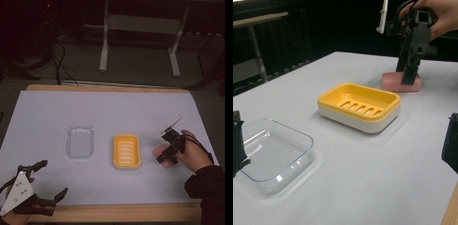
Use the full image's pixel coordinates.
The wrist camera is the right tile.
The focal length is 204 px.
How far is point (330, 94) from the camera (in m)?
0.390
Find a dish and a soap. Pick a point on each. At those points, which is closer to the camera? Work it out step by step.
Dish: pixel (360, 106), depth: about 38.1 cm
Soap: pixel (394, 83), depth: about 42.2 cm
Depths: 38.1 < 42.2
Closer: dish
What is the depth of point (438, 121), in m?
0.329
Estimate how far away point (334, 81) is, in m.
0.534
